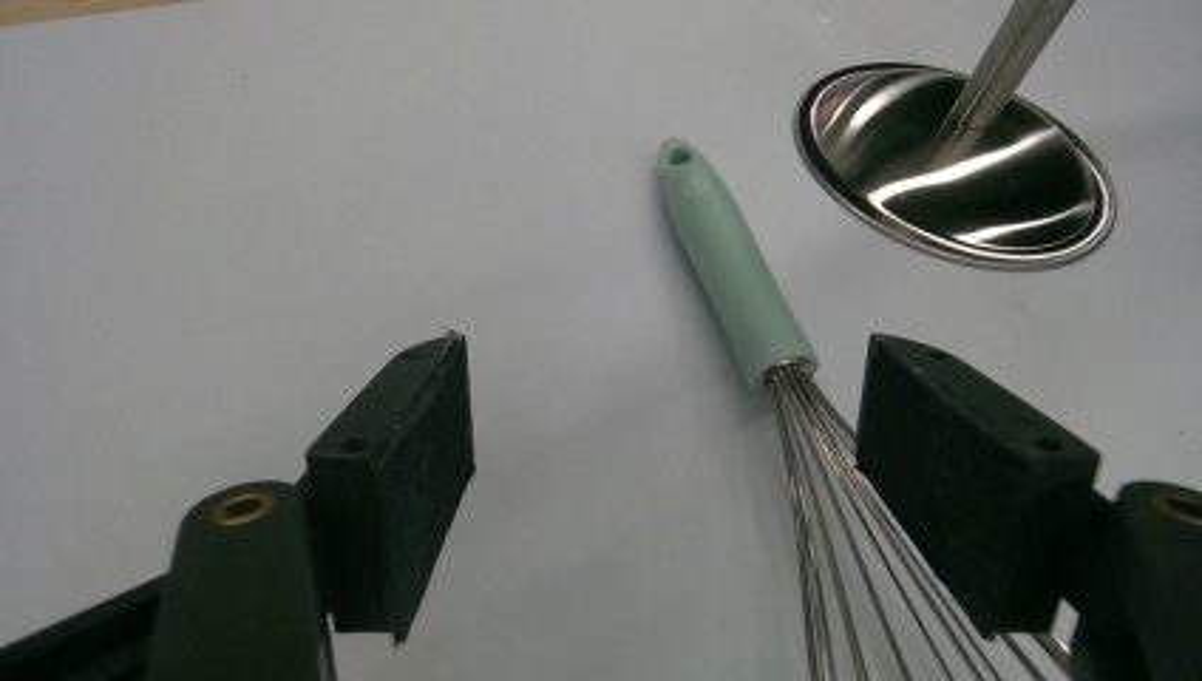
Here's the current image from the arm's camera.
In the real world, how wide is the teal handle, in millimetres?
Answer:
22 mm
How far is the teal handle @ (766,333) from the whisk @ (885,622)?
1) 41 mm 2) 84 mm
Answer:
2
